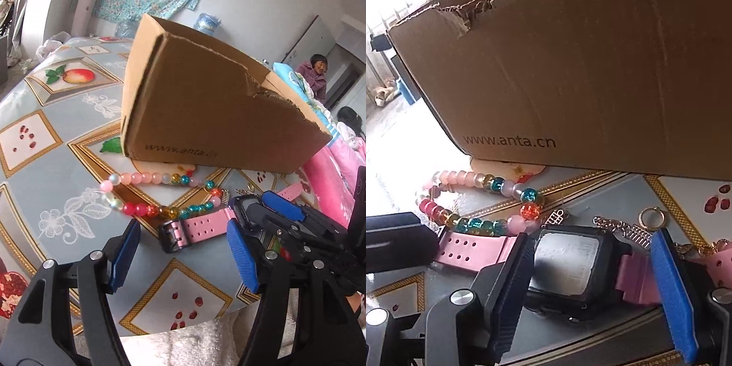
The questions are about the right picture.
How far is the pink-strapped watch at (570, 268) from me, looking through this camera? Roughly is fine. -> 12 centimeters.
How far is the cardboard box at (684, 63) from me, looking through this camera? Roughly is fine. -> 10 centimeters.
How far is the spot at pixel (708, 166) from me, looking through this camera? Roughly is fine. -> 13 centimeters.
How far is the spot at pixel (658, 365) from me, looking through this camera? Roughly is fine. -> 9 centimeters.
